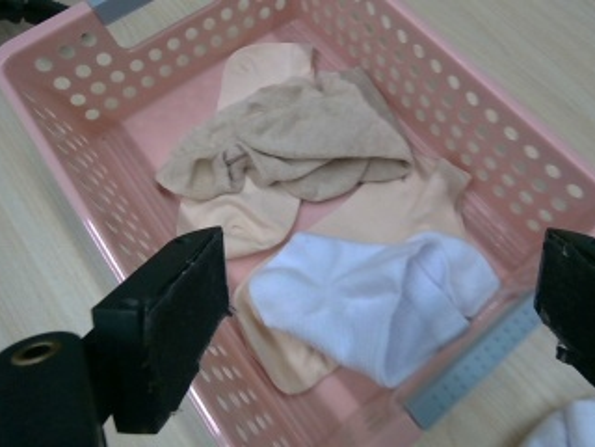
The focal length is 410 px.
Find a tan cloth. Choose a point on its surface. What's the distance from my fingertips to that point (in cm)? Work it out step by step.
Where the fingertips would meet: pixel (379, 246), depth ≈ 11.2 cm
Tan cloth: pixel (307, 135), depth ≈ 27.2 cm
Ahead = object depth - fingertip depth = 27.2 - 11.2 = 16.0 cm
Right of the fingertips ≈ -3.5 cm
Down from the fingertips ≈ -6.6 cm
Total distance = sqrt(ahead^2 + right^2 + down^2) = sqrt(16.0^2 + (-3.5)^2 + (-6.6)^2) = 17.7 cm
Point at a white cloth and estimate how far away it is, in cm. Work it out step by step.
Location: (376, 302)
Edge pixels: (288, 243), (459, 333)
Span in the image = sqrt((459 - 288)^2 + (333 - 243)^2) = 193 px
Actual span ≈ 11.4 cm
Distance from the camera = focal length * actual span / span in the image = 410 * 11.4 / 193 = 24.2 cm
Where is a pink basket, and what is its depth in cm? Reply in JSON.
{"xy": [108, 99], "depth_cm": 28.5}
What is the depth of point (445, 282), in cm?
23.4
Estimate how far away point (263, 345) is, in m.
0.239
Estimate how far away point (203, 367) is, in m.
0.184
